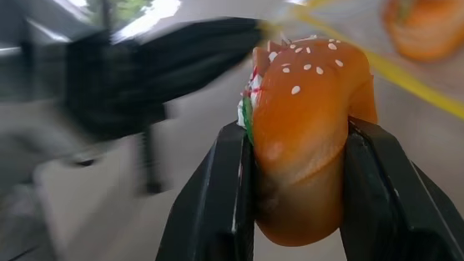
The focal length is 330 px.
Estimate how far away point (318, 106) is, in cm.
7.2
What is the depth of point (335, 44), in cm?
9.1
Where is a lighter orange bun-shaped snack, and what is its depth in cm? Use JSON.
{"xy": [310, 83], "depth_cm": 7.5}
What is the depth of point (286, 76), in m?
0.077
